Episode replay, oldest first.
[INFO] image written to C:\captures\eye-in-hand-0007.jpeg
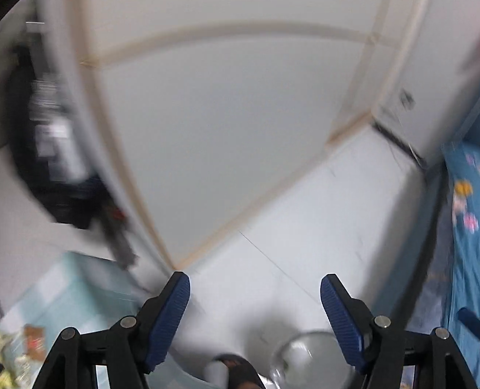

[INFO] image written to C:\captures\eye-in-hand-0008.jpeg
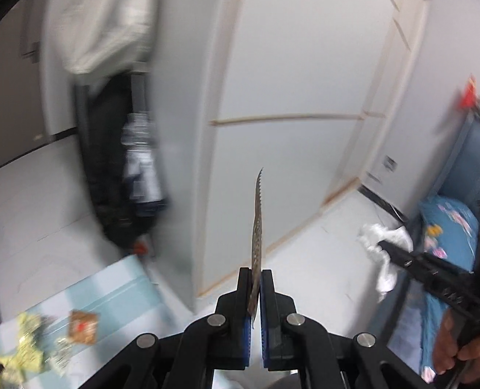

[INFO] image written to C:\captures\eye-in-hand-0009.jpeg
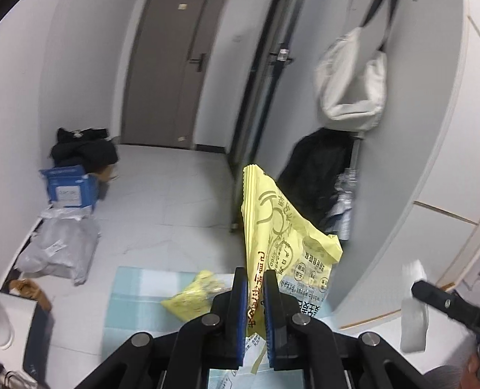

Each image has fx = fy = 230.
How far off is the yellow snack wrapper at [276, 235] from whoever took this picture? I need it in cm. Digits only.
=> 13
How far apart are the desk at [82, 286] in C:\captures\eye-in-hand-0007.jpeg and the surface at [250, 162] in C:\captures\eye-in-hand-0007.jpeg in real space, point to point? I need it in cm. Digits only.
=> 44
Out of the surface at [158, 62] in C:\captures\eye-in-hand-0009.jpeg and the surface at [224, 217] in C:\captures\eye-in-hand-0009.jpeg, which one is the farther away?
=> surface at [158, 62] in C:\captures\eye-in-hand-0009.jpeg
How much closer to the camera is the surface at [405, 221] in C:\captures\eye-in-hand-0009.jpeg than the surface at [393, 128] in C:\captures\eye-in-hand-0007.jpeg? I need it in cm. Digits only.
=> 83
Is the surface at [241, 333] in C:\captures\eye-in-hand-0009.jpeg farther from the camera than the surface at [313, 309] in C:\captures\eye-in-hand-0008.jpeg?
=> no
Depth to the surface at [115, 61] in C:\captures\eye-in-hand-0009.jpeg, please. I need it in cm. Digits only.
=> 165
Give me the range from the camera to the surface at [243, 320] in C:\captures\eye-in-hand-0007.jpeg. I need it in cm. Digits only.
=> 64
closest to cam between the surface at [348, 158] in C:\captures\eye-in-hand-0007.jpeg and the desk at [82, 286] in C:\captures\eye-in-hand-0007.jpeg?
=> desk at [82, 286] in C:\captures\eye-in-hand-0007.jpeg
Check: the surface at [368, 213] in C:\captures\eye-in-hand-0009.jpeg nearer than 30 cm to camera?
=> no
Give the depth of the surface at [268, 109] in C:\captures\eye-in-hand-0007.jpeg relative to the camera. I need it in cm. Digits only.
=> 44
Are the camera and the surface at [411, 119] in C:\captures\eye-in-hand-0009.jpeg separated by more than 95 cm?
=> no
